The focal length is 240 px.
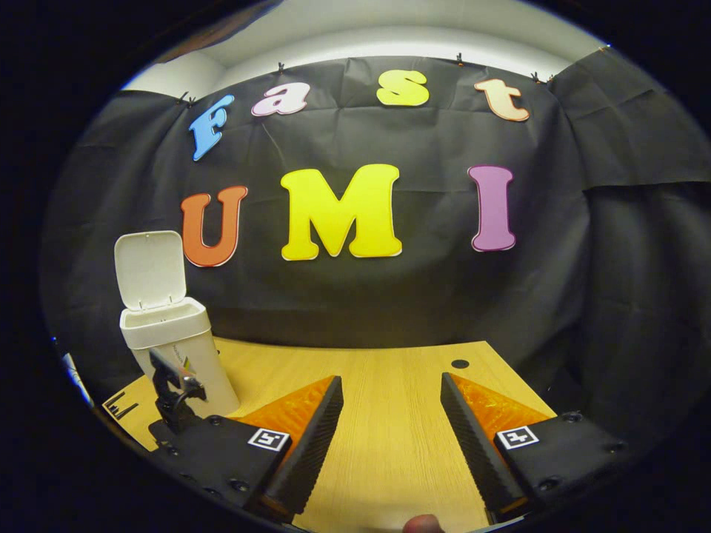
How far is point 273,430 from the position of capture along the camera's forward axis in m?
0.079

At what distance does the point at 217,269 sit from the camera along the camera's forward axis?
2.490 ft

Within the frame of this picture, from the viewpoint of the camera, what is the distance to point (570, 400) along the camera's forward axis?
498 mm

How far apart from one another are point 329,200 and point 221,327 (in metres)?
0.678

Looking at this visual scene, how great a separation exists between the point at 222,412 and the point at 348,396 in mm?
326

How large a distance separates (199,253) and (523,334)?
4.076ft

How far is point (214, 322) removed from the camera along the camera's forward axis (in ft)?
2.625

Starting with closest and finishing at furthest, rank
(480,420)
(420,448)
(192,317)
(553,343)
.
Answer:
(480,420)
(420,448)
(192,317)
(553,343)

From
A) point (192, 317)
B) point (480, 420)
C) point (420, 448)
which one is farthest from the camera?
point (192, 317)

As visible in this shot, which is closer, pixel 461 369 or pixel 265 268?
pixel 461 369

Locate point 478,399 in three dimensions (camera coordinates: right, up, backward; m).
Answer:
(0.063, -0.082, -0.096)

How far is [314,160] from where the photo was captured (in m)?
0.696

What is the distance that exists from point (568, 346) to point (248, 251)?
127.1cm

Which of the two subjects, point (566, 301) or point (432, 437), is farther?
point (566, 301)

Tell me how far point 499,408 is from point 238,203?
87.7 centimetres

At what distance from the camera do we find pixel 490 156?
1.983 feet

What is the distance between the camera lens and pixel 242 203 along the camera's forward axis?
73.3 cm

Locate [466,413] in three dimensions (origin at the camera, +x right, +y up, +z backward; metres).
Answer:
(0.050, -0.081, -0.084)

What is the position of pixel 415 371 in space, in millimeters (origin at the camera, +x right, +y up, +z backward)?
(159, -336, -586)

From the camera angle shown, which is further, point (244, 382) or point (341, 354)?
point (341, 354)

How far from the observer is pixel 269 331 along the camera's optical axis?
2.568 feet

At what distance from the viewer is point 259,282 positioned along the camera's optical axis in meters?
0.748

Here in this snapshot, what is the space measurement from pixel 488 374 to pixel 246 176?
41.14 inches
